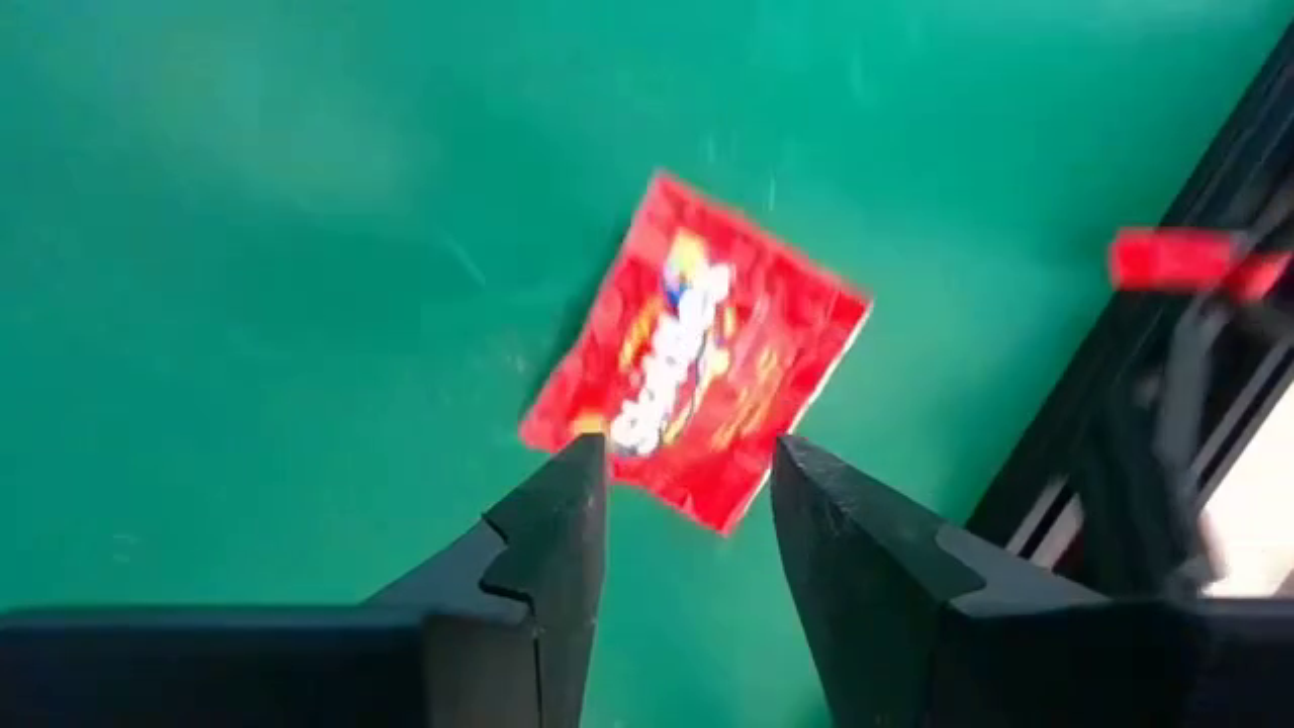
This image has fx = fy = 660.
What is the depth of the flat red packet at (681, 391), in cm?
19.5
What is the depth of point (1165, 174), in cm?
21.2
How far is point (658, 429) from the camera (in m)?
0.195
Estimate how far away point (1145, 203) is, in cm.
21.3
